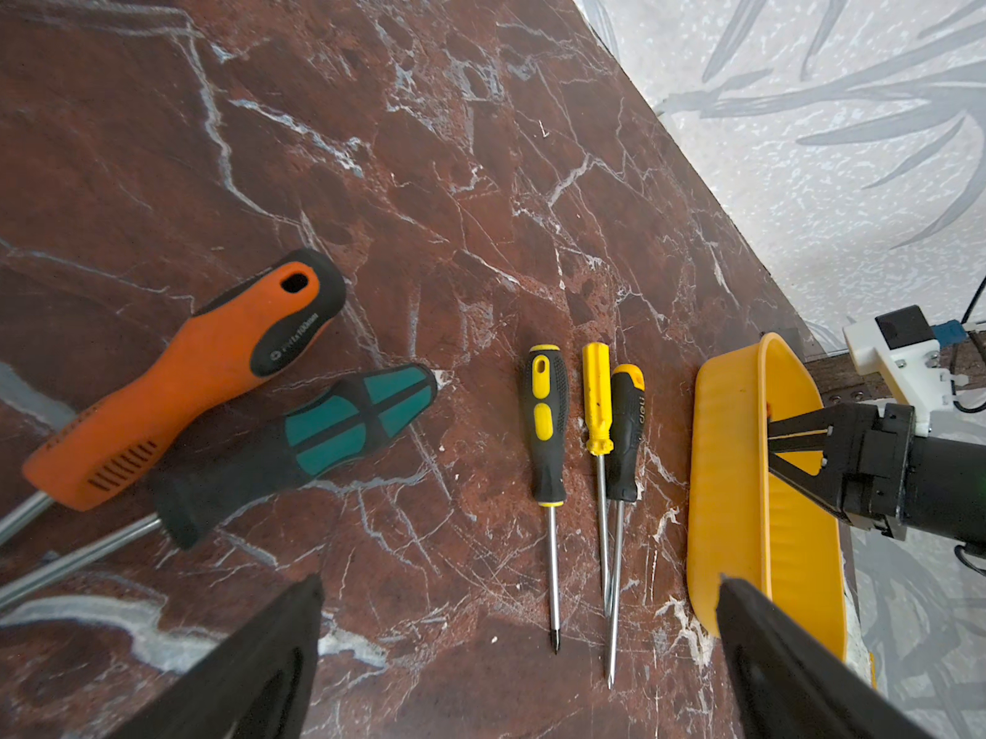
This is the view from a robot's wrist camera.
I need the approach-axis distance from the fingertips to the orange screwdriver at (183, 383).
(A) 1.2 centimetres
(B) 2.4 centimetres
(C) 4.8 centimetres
C
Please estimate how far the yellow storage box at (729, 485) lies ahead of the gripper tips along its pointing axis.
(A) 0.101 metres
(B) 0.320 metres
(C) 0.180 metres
C
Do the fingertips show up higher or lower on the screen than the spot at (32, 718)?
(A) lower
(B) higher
B
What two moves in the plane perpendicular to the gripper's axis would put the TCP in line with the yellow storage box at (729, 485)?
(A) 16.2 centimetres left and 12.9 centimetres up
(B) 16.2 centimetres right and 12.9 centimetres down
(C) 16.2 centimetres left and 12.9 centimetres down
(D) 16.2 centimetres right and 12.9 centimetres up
B
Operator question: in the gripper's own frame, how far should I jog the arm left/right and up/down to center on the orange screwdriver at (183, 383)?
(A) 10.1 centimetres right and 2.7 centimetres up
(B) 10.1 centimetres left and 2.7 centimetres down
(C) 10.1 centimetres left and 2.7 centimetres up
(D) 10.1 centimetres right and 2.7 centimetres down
C
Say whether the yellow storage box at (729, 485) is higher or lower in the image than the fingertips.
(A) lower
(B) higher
B
